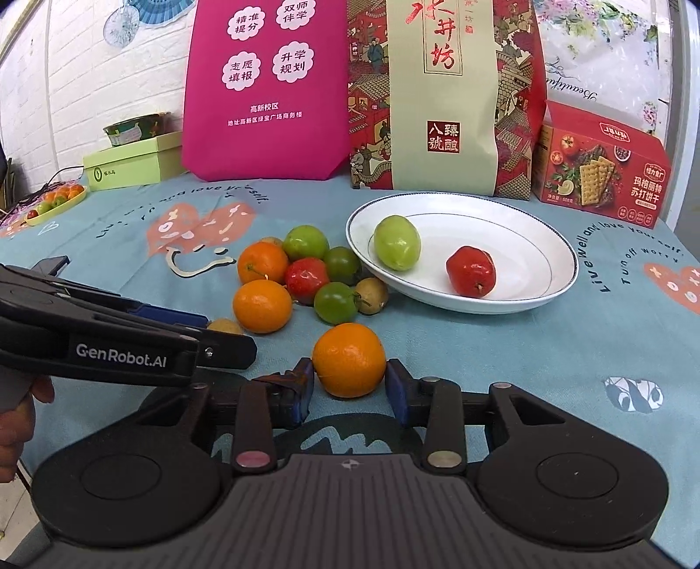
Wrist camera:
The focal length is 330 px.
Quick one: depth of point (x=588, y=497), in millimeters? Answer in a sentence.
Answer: The z-distance from the camera to point (x=588, y=497) is 37 mm.
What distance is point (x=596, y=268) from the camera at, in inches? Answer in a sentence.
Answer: The camera is separated from point (x=596, y=268) by 10.4 in.
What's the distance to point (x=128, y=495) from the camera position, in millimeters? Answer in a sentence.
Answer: Point (x=128, y=495) lies at roughly 38 mm from the camera.
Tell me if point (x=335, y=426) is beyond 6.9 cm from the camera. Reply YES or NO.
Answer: YES.
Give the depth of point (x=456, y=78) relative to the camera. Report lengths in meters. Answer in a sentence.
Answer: Point (x=456, y=78) is at a depth of 0.322 m.
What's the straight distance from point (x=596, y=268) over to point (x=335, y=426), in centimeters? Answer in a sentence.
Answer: Between point (x=596, y=268) and point (x=335, y=426), the distance is 29.7 cm.
